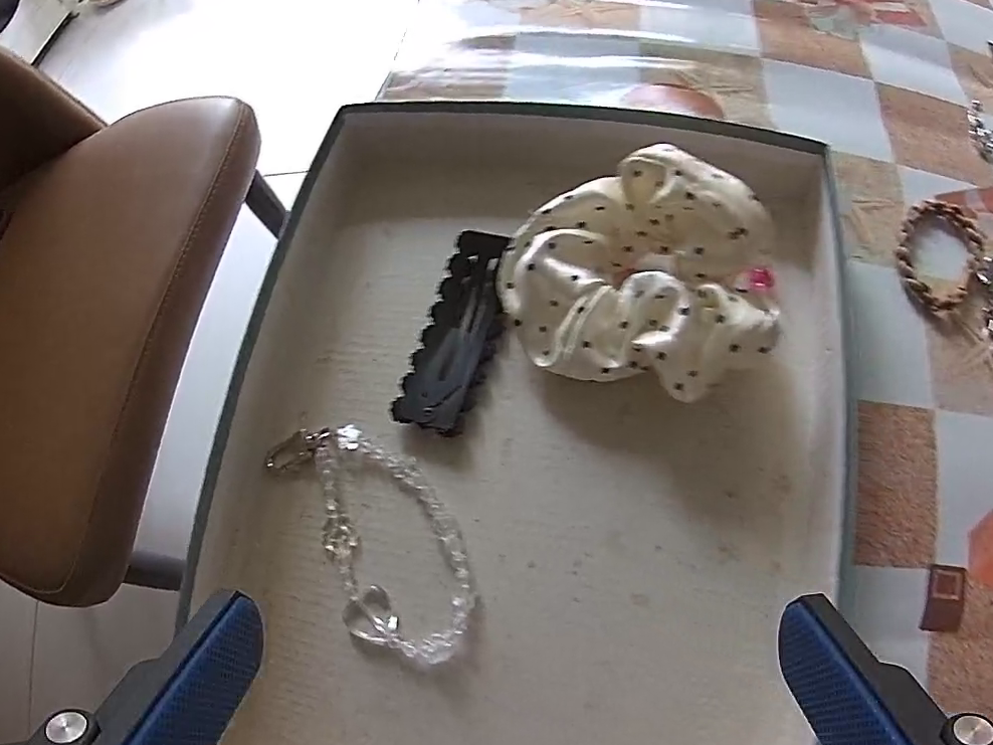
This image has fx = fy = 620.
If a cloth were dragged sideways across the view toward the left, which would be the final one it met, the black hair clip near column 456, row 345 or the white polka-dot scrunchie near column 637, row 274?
the black hair clip
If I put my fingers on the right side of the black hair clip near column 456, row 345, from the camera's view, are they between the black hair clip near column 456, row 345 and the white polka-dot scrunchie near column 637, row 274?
yes
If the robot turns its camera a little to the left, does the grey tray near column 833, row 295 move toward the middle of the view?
no
